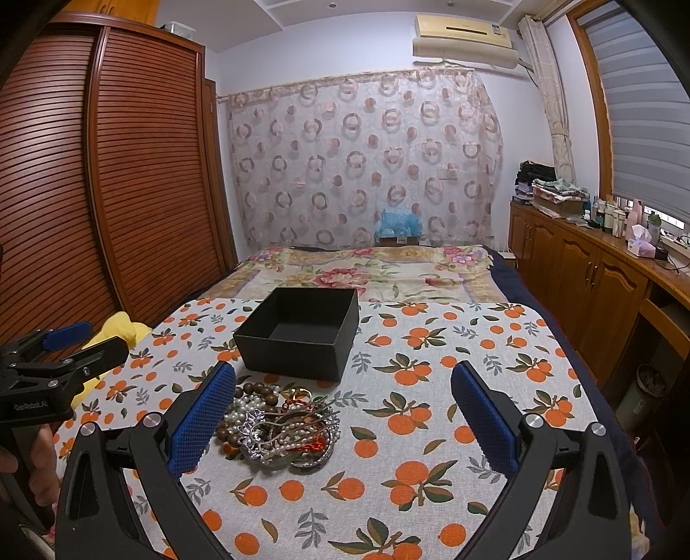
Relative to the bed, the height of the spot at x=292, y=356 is 3.5 centimetres.
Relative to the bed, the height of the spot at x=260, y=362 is 1.9 centimetres.
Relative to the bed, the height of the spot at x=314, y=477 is 0.0 centimetres.
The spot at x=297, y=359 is 3.2 centimetres above the bed.
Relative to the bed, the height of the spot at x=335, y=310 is 2.3 centimetres.
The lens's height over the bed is 22.4 centimetres.
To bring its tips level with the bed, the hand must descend 13.2 centimetres.
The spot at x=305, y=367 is 2.0 centimetres above the bed.
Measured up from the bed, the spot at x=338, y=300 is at 4.0 centimetres.
